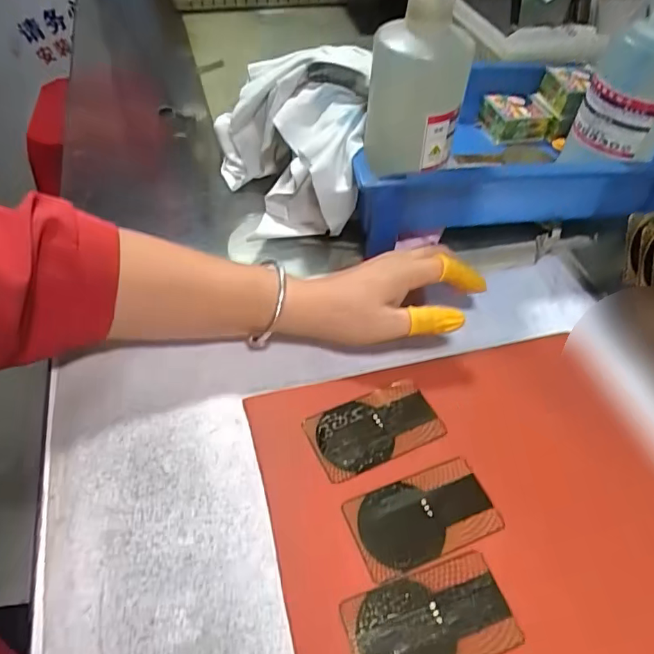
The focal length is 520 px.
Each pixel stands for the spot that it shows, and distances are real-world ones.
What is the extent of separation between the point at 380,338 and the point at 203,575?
18.3 cm

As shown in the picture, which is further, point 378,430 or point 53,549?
point 378,430

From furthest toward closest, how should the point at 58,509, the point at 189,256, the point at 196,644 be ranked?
1. the point at 189,256
2. the point at 58,509
3. the point at 196,644

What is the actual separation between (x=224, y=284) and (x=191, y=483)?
128mm

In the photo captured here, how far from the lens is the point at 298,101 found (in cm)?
45.6

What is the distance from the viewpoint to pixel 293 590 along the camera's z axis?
28.0 centimetres

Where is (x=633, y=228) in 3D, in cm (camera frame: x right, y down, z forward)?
(20.6, -6.6, 35.0)

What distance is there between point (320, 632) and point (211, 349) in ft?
0.663

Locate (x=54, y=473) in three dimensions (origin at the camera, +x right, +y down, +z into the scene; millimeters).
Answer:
(-164, 88, 314)

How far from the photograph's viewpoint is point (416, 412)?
0.351m

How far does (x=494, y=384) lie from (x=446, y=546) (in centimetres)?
12.1

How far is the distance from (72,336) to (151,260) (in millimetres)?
70

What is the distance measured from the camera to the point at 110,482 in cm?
31.4

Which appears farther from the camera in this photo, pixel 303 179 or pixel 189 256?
pixel 303 179

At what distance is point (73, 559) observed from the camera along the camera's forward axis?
0.930 ft

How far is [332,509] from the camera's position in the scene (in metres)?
0.306

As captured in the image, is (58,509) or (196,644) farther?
(58,509)

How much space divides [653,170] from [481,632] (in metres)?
0.395

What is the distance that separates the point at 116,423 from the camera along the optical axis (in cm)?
33.9

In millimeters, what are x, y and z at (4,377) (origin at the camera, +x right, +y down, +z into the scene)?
(-553, 86, 893)

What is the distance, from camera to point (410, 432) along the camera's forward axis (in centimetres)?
34.0

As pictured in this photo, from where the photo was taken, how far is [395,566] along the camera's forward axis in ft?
0.937

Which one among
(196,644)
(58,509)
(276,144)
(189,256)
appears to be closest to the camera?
(196,644)
